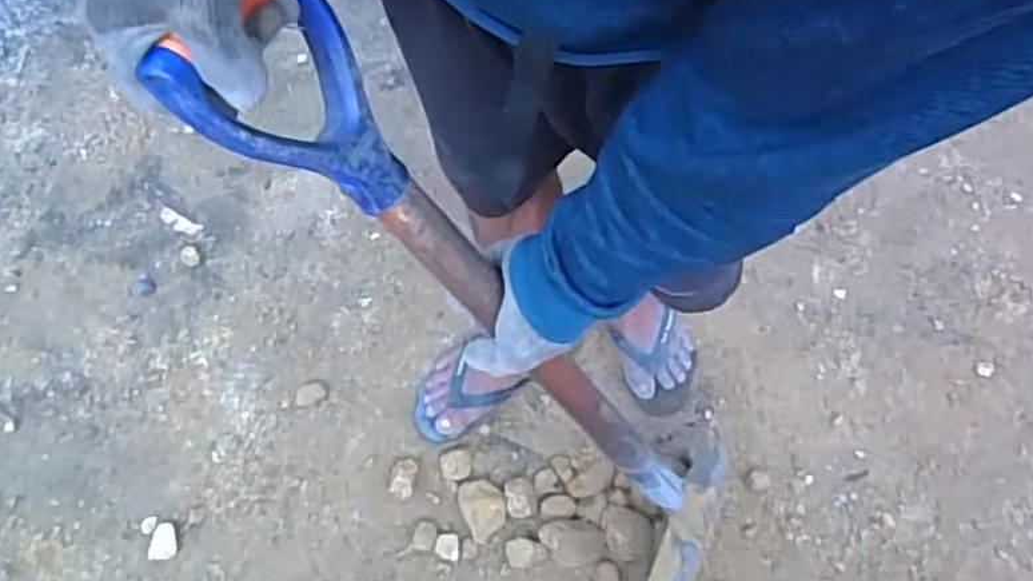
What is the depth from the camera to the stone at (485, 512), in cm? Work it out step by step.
Opposite edges: (482, 479), (482, 544)
Actual size across the line of sight ≈ 8.8 cm
Apparent size = 544 - 479 = 65 px
Focal length ≈ 810 px
Distance = focal length × actual size / apparent size = 810 × 8.8 / 65 = 109.7 cm
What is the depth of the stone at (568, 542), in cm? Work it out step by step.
Opposite edges: (540, 540), (603, 540)
Actual size across the line of sight ≈ 8.3 cm
Apparent size = 603 - 540 = 63 px
Distance = focal length × actual size / apparent size = 810 × 8.3 / 63 = 106.7 cm
